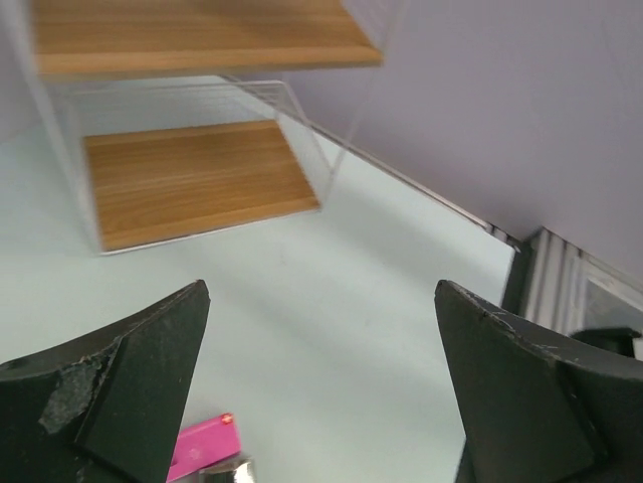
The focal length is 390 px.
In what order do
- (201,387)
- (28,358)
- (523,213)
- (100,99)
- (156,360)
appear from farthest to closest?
(523,213)
(100,99)
(201,387)
(156,360)
(28,358)

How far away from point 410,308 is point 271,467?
0.261 metres

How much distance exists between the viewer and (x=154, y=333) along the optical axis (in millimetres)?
104

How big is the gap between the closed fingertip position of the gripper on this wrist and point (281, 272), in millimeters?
368

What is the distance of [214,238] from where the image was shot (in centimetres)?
51.3

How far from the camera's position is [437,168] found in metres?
0.701

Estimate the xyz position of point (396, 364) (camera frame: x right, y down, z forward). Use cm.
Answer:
(8.9, 14.9, 48.6)

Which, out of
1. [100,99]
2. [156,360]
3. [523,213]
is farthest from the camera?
[523,213]

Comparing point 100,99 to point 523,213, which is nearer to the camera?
point 100,99

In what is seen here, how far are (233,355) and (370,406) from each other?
166 mm

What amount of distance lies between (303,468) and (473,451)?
0.336 meters

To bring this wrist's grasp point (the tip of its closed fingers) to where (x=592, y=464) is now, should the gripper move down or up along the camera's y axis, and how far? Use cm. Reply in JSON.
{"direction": "down", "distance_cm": 2.0}

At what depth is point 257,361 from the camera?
0.443 meters

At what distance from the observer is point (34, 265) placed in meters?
0.435

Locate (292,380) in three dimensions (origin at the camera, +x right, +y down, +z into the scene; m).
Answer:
(-0.036, 0.154, 0.442)

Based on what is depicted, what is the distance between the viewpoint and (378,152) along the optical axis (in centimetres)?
73.6

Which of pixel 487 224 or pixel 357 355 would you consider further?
pixel 487 224

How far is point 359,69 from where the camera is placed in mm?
647

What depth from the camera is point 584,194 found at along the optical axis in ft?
1.996

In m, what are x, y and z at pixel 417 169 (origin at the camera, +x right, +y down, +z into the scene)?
(0.171, -0.138, 0.726)

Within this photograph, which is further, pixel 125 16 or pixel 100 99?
pixel 100 99

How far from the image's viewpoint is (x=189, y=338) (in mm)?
130

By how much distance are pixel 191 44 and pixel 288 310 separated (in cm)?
30.4

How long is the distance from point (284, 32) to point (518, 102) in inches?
14.75

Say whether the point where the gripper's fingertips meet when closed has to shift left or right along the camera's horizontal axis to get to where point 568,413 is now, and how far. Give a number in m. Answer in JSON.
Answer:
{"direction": "right", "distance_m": 0.045}

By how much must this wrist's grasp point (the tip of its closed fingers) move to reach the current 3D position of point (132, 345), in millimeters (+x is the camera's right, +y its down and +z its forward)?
(-44, 6, -57)

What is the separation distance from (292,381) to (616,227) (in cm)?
56.0
